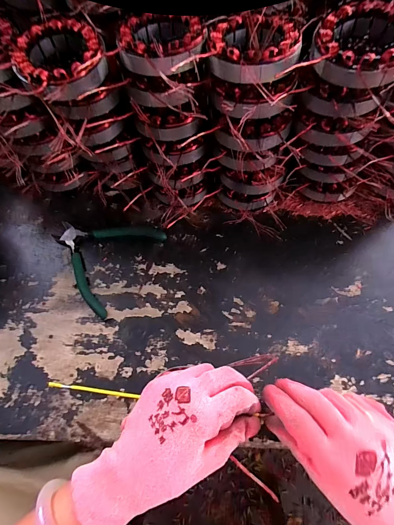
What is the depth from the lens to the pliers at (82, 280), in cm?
38.6
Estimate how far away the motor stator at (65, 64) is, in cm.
28.5
